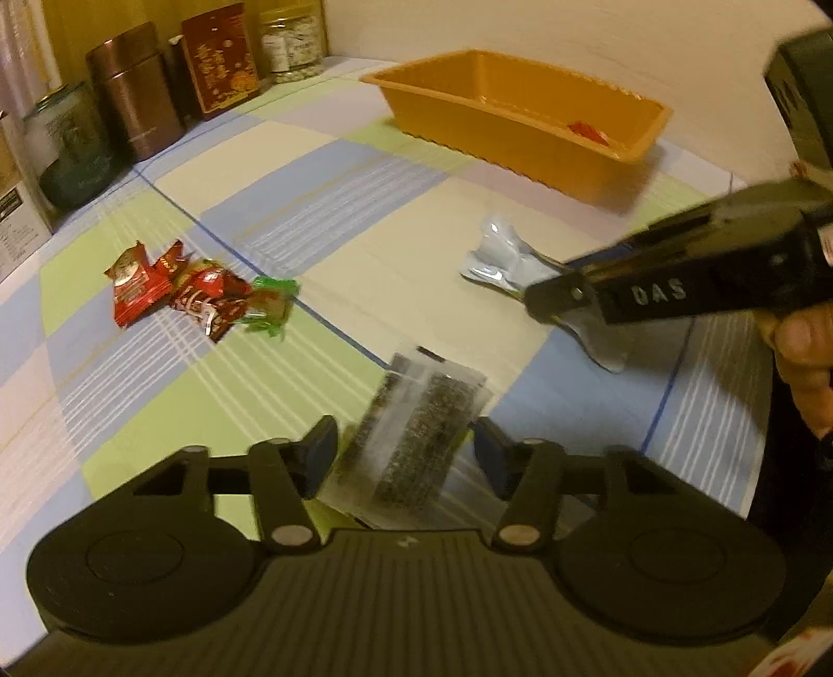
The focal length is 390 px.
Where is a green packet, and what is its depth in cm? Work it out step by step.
Position in the image: (270, 302)
Edges: (248, 296), (290, 312)
Size in the image = sqrt((290 - 248)^2 + (312 - 296)^2) = 45 px
Real size: about 2.7 cm
Distance = focal length * real size / size in the image = 390 * 2.7 / 45 = 23.4 cm
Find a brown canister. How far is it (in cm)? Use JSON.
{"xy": [125, 66], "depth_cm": 31.4}
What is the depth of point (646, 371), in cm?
18.7
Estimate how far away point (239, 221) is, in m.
0.29
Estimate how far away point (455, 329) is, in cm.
21.2
